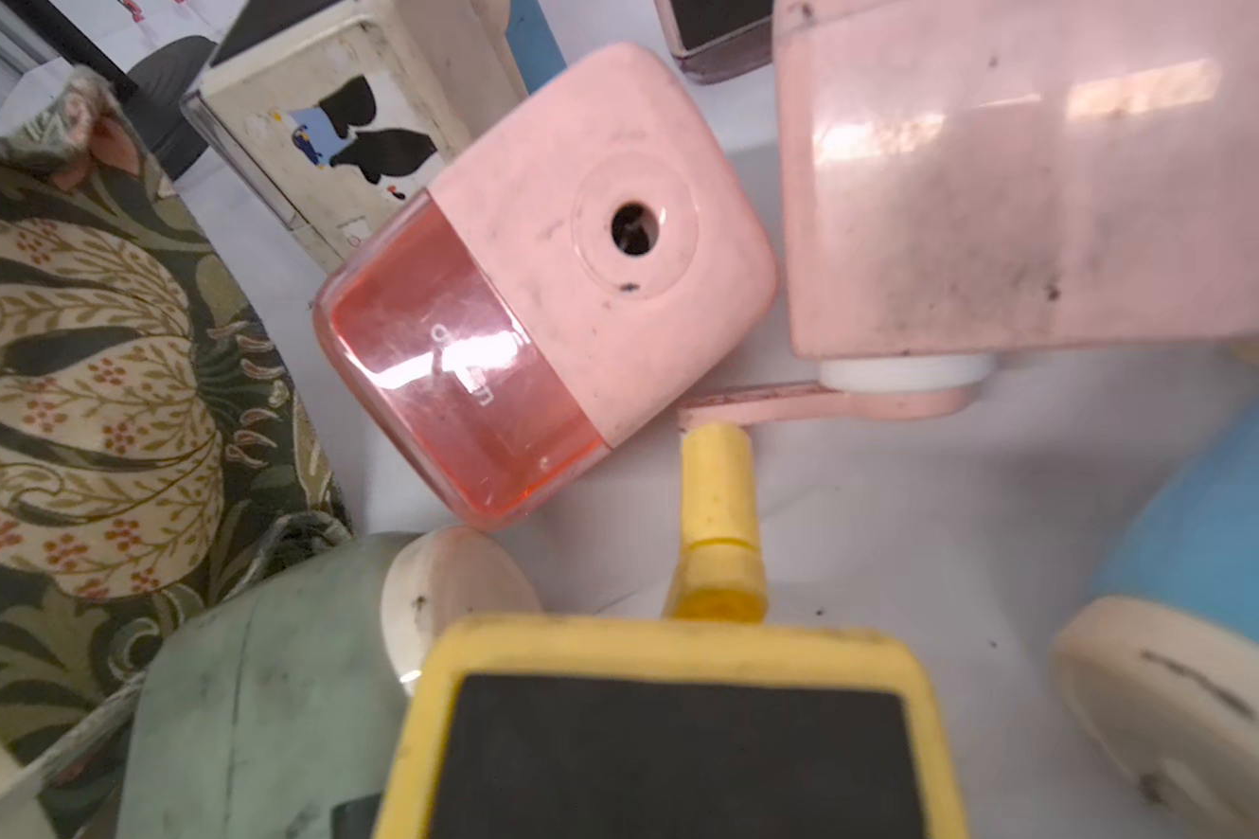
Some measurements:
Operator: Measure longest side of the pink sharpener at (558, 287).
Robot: 7.5 centimetres, roughly.
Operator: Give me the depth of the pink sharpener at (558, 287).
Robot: Around 10.9 centimetres.
